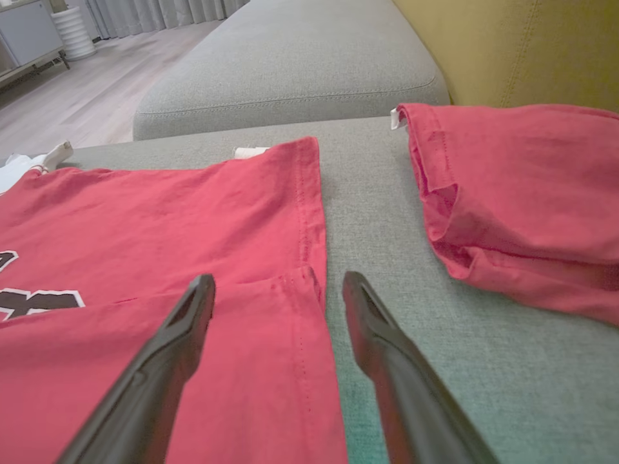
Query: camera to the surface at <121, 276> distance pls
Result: About 0.176 m
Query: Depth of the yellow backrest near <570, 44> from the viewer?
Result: About 0.391 m
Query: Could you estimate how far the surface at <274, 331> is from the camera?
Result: About 0.139 m
